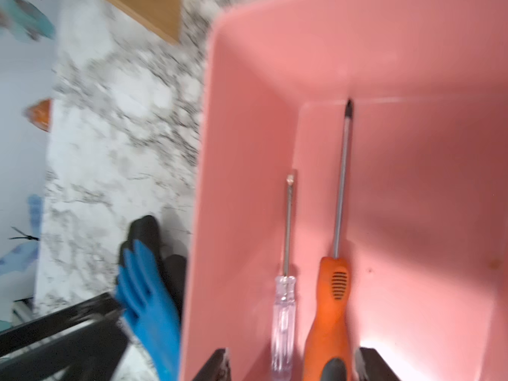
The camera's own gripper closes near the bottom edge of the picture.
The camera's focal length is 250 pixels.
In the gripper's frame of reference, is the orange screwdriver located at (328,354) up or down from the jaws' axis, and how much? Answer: It's 45 mm down.
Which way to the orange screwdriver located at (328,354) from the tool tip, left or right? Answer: I'm going with right.
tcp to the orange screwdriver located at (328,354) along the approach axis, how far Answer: Roughly 40 mm ahead of the tips.
